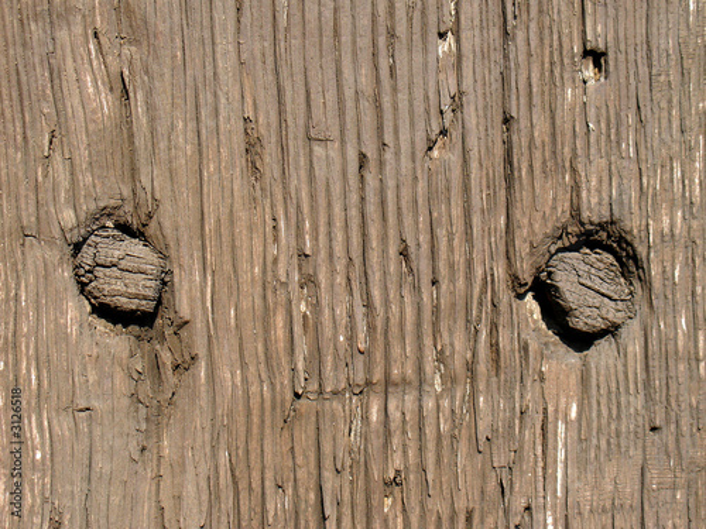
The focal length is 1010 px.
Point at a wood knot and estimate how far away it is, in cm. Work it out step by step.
Position in the image: (586, 292)
Opposite edges: (547, 263), (626, 320)
Size in pixels = sqrt((626 - 547)^2 + (320 - 263)^2) = 97 px
True size ≈ 2.6 cm
Distance = focal length * true size / size in pixels = 1010 * 2.6 / 97 = 27.1 cm
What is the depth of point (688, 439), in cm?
26.9
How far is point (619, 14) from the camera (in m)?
0.268
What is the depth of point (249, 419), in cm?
26.1
